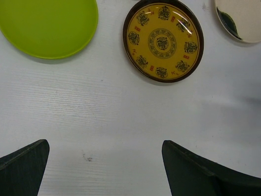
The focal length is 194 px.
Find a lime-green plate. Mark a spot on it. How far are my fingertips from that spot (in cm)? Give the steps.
Where the fingertips would meet: at (105, 143), depth ≈ 14.9 cm
Lime-green plate: at (45, 24), depth ≈ 29.9 cm
Ahead = object depth - fingertip depth = 29.9 - 14.9 = 15.0 cm
Right of the fingertips ≈ -9.8 cm
Down from the fingertips ≈ -16.8 cm
Total distance = √(ahead² + right² + down²) = √(15.0² + (-9.8)² + (-16.8)²) = 24.6 cm
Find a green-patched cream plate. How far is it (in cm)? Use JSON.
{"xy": [245, 20], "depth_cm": 37.9}
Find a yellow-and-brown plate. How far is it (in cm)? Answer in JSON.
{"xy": [164, 40], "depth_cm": 34.1}
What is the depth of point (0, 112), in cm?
28.6
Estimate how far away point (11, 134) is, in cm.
28.8
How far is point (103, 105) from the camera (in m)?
0.318
